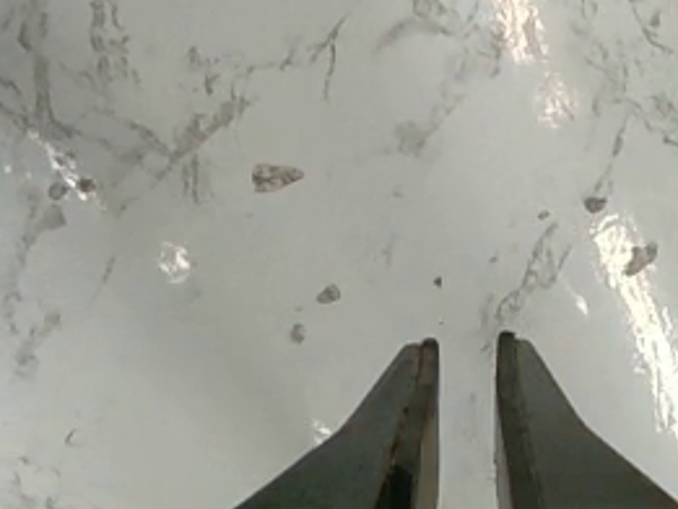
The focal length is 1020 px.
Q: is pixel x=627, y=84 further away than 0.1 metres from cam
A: yes
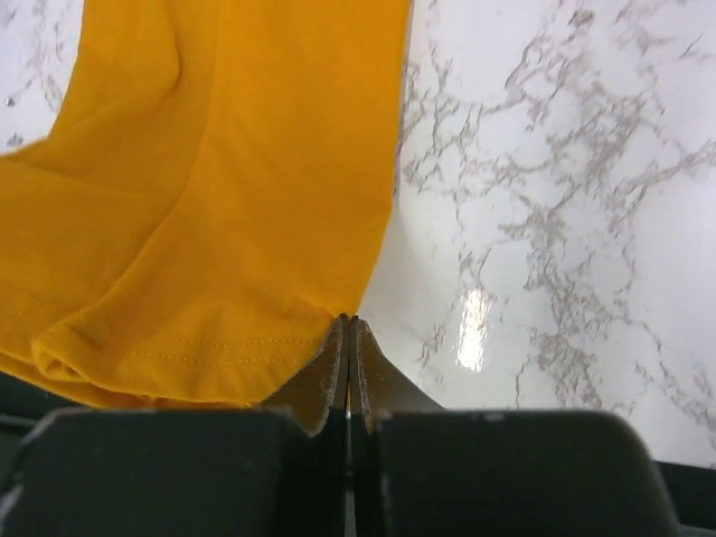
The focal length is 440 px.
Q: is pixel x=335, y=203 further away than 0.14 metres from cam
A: yes
